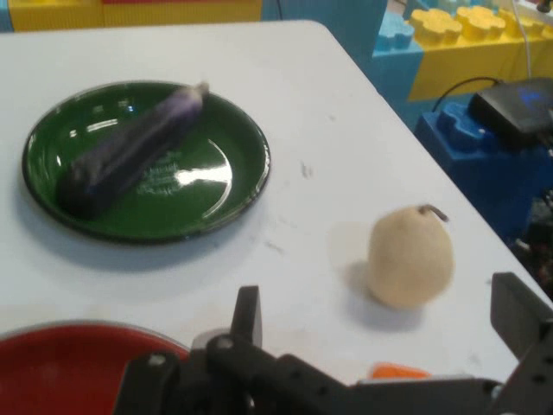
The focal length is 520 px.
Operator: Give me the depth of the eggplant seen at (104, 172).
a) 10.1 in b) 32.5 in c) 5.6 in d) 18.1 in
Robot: d) 18.1 in
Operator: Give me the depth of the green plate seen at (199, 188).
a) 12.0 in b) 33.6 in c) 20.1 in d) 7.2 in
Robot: c) 20.1 in
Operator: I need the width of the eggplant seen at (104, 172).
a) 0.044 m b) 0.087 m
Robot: a) 0.044 m
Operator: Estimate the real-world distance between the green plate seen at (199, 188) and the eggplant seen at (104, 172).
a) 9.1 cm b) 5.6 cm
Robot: a) 9.1 cm
